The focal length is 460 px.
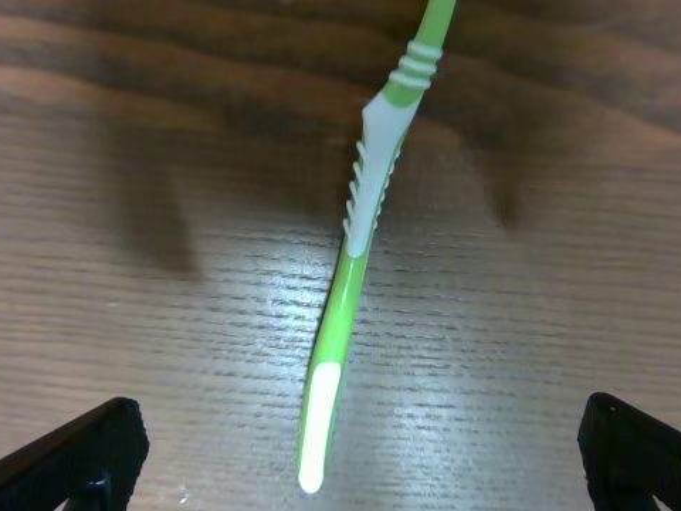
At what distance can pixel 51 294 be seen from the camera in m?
0.131

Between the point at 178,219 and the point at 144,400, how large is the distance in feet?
0.198

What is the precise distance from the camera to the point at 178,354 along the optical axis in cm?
13.7

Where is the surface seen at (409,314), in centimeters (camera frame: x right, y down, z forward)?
(2.0, 1.7, 13.2)

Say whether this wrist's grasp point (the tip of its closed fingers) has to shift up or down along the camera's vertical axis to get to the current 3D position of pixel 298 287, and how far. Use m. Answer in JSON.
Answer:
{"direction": "up", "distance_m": 0.025}

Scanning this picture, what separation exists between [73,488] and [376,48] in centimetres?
10.7

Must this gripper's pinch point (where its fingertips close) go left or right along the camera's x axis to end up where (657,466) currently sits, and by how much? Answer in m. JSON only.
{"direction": "right", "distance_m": 0.048}

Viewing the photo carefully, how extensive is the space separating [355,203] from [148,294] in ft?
0.215

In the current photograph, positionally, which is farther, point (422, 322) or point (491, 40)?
point (422, 322)

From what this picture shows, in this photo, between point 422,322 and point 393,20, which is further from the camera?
point 422,322

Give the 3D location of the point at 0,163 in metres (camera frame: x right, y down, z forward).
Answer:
(-0.087, -0.023, 0.119)

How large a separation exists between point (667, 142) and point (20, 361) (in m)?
0.191

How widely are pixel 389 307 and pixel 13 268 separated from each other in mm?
105

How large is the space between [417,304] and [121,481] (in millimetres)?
82

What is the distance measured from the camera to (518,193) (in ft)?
0.395

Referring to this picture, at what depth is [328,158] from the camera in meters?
0.118

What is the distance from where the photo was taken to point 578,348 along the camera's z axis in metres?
0.136

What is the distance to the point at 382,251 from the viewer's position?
0.414 ft

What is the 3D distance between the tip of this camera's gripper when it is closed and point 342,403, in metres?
0.049

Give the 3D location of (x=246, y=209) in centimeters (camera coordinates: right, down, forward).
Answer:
(-2.5, -1.2, 12.2)

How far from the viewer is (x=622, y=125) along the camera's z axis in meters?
0.114

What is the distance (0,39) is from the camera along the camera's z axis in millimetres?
109

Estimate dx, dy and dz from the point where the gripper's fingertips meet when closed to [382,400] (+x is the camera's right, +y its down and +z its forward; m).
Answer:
(0.012, 0.011, 0.047)

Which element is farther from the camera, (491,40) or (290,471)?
(290,471)

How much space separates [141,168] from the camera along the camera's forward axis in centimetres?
11.9
